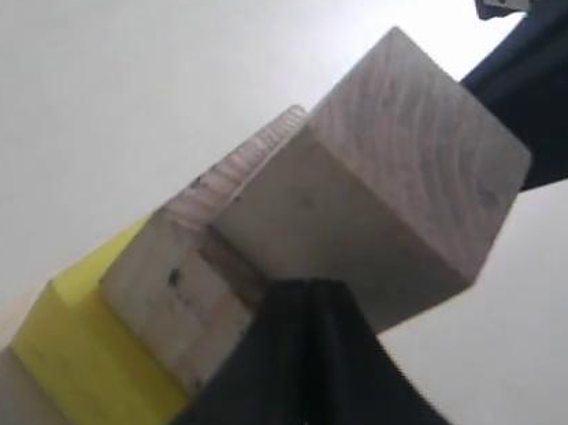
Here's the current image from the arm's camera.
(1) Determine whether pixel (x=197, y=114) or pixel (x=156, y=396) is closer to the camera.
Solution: pixel (x=156, y=396)
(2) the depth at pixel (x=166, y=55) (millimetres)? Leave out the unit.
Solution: 392
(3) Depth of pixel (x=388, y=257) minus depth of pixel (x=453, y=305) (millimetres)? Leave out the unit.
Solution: -310
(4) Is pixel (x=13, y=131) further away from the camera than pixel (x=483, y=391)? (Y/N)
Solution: N
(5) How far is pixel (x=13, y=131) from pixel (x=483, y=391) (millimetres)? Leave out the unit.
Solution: 297
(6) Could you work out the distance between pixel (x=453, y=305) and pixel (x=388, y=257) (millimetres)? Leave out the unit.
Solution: 327
